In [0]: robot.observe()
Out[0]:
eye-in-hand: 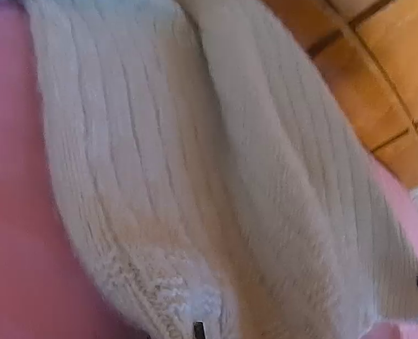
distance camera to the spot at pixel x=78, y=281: 11.9 cm.
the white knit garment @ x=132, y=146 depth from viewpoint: 15.4 cm.
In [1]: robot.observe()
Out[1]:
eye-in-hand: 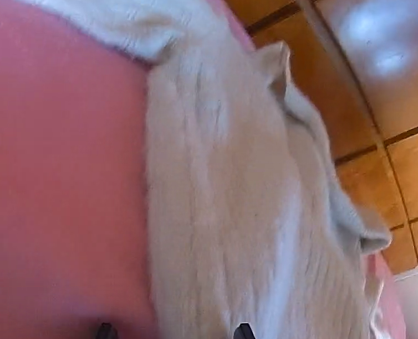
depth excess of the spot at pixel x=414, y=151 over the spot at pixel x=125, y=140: 59.4 cm.
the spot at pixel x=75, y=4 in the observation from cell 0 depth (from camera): 18.7 cm.
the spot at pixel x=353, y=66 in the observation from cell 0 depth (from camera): 59.1 cm.
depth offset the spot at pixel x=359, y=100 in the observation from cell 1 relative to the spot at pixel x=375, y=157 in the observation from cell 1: -11.0 cm.
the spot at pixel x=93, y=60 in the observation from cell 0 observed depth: 16.9 cm.
